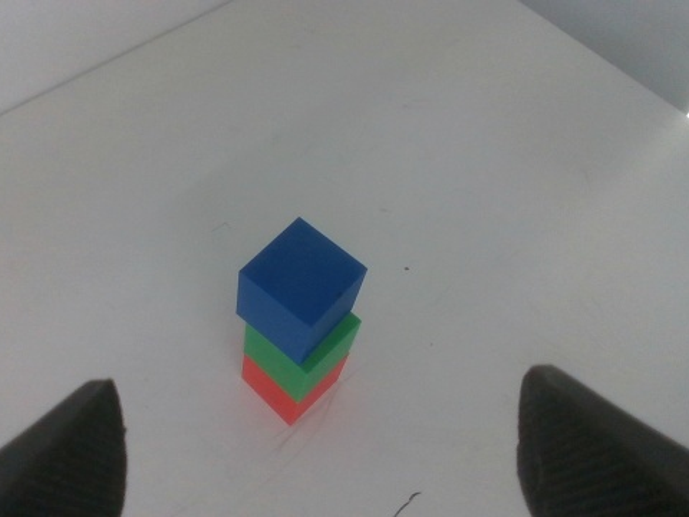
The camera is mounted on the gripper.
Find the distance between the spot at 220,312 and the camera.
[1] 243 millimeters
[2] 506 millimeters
2
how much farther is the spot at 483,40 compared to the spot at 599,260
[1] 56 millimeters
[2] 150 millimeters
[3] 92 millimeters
2
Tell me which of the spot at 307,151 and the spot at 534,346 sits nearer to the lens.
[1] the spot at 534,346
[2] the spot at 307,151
1
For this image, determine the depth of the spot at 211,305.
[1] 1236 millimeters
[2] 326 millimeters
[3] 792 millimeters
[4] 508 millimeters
4
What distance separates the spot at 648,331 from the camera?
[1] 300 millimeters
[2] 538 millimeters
2
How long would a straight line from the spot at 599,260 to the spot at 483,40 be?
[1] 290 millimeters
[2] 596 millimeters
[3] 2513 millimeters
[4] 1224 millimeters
1
